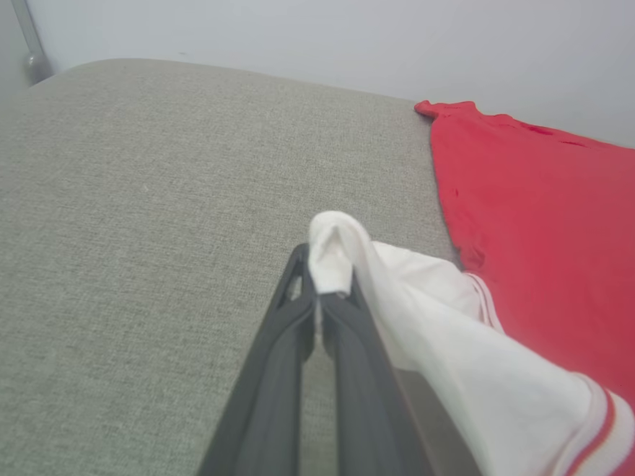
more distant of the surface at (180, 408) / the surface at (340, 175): The surface at (340, 175).
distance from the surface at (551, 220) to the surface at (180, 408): 0.264 meters.
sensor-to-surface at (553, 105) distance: 0.563 meters.
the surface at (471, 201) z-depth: 0.251 meters.
